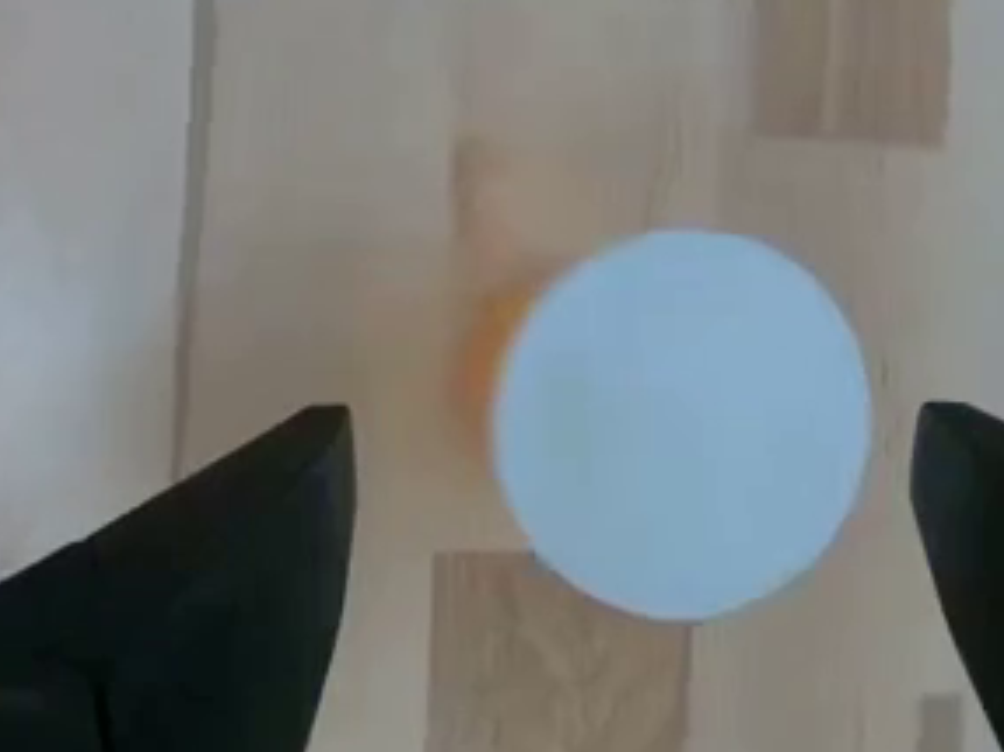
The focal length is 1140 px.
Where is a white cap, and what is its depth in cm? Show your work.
Pixel: (680, 417)
Endpoints: (680, 232), (680, 617)
Apparent span = 617 - 232 = 385 px
True span: about 4.4 cm
Distance = focal length * true span / apparent span = 1140 * 4.4 / 385 = 13.0 cm
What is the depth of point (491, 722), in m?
0.19
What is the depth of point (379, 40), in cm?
19.0
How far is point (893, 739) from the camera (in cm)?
20.5
